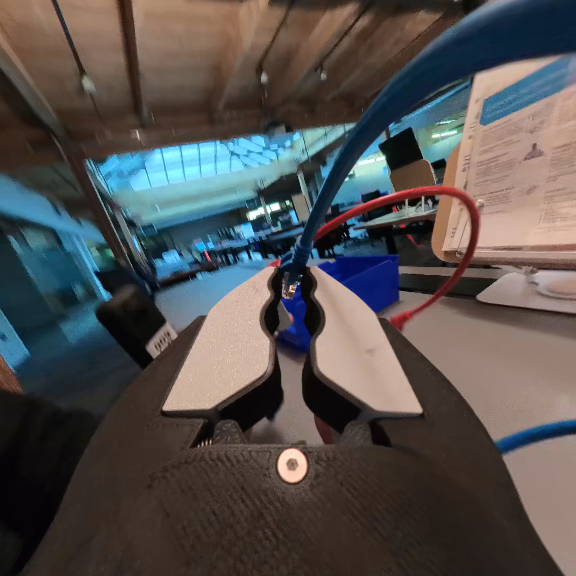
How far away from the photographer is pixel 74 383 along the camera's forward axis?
9.113 feet

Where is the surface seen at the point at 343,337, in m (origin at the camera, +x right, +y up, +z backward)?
(0.019, -0.017, -0.085)

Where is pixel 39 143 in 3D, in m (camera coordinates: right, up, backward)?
(-3.841, 2.242, -4.016)

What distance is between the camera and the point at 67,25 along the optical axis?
2.648m

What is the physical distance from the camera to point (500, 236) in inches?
15.02

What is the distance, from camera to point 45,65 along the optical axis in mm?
3029

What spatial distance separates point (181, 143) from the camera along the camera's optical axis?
487.1cm

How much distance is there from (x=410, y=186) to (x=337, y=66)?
4441 millimetres

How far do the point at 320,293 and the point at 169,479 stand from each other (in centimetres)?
7.7

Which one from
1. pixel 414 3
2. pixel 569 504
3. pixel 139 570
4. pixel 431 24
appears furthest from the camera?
pixel 431 24

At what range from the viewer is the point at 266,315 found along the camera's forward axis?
98 mm

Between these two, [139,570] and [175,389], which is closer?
[139,570]

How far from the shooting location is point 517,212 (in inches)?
14.61

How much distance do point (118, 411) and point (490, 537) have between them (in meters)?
0.080

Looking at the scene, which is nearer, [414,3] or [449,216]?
[449,216]

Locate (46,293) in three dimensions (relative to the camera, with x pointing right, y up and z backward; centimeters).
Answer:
(-417.4, -9.1, -447.1)

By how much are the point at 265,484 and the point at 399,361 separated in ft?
0.164

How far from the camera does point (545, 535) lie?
16.2 cm

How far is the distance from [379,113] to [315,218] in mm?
48

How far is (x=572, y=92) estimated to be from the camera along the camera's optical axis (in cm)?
33.3

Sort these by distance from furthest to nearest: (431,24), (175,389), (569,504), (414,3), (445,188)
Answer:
1. (431,24)
2. (414,3)
3. (569,504)
4. (445,188)
5. (175,389)

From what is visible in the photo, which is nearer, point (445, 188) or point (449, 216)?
point (445, 188)

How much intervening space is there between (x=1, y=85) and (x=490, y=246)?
513.6 centimetres
